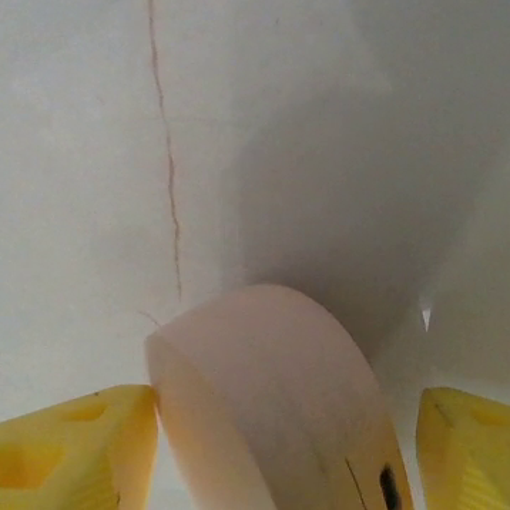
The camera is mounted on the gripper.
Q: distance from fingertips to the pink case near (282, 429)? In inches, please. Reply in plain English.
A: From the end effector fingertips to the pink case near (282, 429) it is 1.1 inches.
